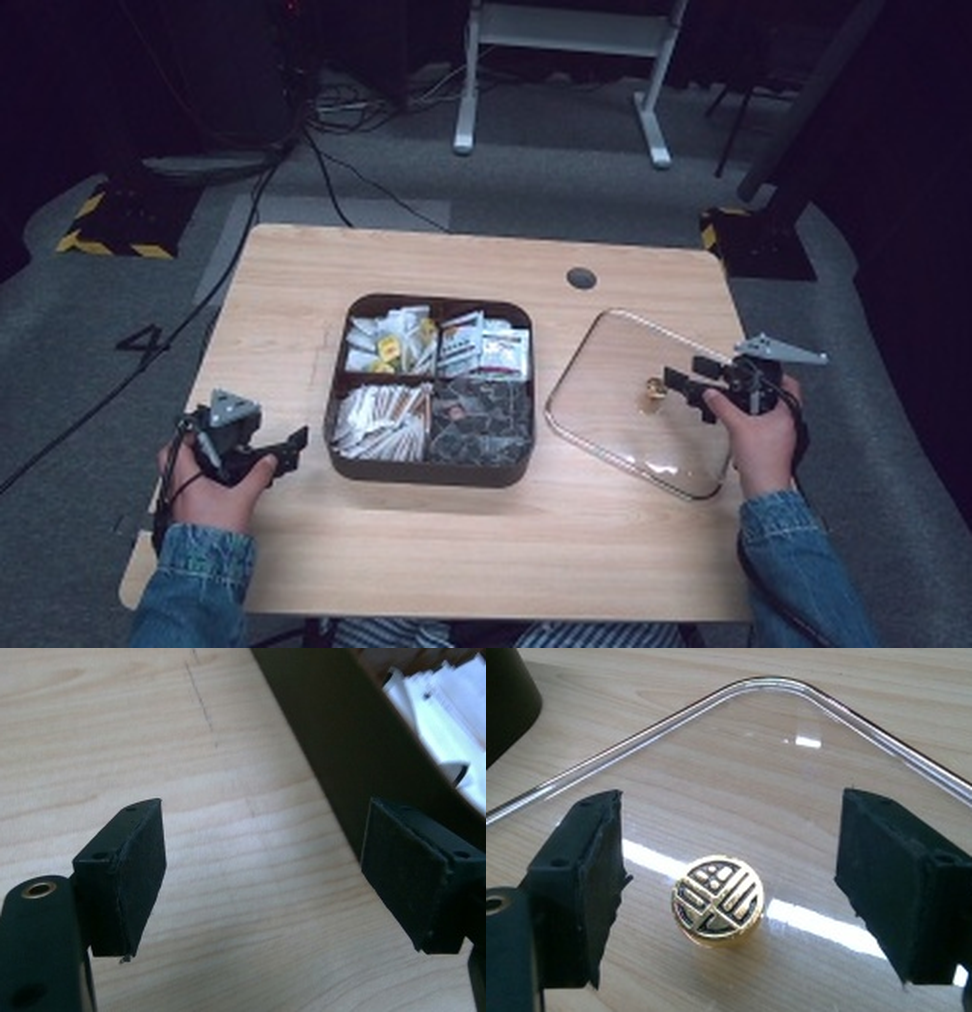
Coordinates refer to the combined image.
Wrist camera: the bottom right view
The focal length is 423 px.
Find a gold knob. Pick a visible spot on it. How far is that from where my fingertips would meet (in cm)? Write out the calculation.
Where the fingertips would meet: at (727, 813), depth ≈ 11.2 cm
Gold knob: at (717, 900), depth ≈ 14.7 cm
Ahead = object depth - fingertip depth = 14.7 - 11.2 = 3.5 cm
Right of the fingertips ≈ -0.1 cm
Down from the fingertips ≈ 3.2 cm
Straight-line distance = √(ahead² + right² + down²) = √(3.5² + (-0.1)² + 3.2²) = 4.7 cm
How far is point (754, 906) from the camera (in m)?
0.14
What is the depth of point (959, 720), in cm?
22.1
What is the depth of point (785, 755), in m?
0.23
